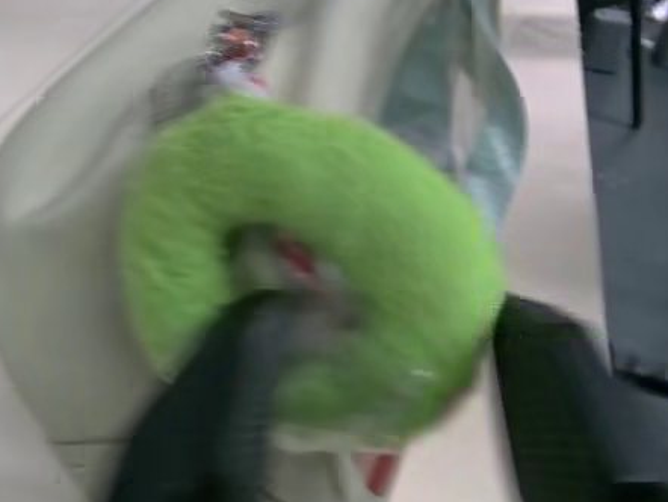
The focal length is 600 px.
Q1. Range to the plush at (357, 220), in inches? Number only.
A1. 3.6

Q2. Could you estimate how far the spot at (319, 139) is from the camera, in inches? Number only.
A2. 3.7

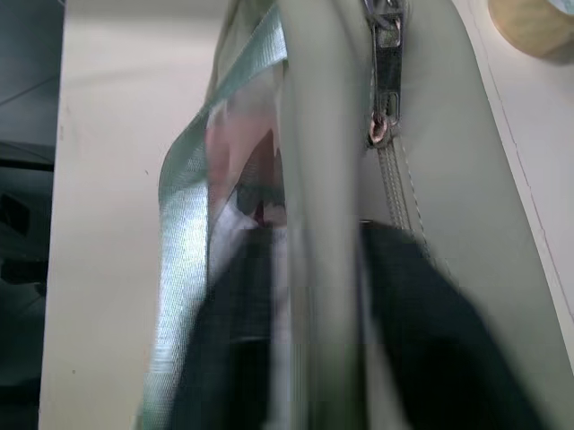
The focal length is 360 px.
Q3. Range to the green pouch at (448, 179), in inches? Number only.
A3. 3.9

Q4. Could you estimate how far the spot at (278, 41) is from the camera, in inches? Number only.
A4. 3.6

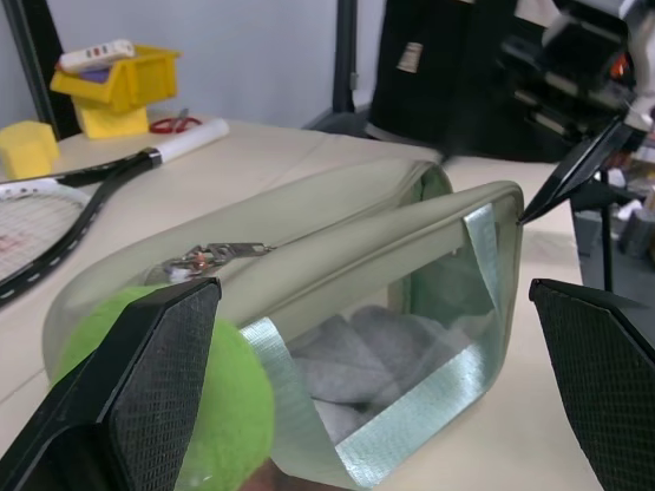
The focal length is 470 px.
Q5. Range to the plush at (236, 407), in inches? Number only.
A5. 4.4

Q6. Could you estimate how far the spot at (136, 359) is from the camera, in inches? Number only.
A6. 2.5

